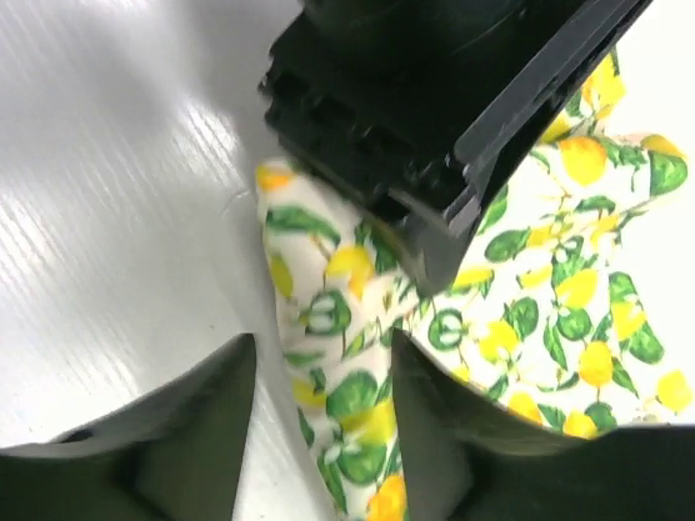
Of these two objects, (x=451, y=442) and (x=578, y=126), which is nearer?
(x=451, y=442)

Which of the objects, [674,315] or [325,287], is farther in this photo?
[674,315]

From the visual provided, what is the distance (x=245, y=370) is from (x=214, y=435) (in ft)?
0.10

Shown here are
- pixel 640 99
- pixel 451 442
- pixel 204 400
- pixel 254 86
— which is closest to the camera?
pixel 451 442

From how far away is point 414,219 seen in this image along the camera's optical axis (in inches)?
4.98

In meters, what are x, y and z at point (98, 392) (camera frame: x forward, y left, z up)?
(0.186, 0.096, -0.051)

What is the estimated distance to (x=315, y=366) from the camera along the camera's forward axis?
172 millimetres

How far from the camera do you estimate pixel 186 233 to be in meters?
0.19

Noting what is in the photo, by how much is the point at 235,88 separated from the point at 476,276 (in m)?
0.12

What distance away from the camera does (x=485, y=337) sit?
8.72 inches

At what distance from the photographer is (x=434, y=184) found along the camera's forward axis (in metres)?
0.11

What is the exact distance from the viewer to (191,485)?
81 millimetres

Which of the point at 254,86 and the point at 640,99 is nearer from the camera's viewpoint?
the point at 254,86

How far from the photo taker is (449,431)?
0.07 metres

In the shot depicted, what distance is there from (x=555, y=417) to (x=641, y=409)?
7.0cm

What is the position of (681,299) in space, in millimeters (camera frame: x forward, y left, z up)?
(282, -191, -22)

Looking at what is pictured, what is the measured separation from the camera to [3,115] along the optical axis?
166mm

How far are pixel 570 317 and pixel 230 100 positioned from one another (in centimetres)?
18.4

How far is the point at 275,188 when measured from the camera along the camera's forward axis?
0.465ft

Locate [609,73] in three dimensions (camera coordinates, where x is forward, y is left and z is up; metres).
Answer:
(0.217, -0.113, 0.081)

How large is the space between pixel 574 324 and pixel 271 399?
150mm

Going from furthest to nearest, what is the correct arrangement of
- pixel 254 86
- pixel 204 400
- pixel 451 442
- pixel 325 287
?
pixel 254 86, pixel 325 287, pixel 204 400, pixel 451 442

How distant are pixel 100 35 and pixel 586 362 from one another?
0.852 ft
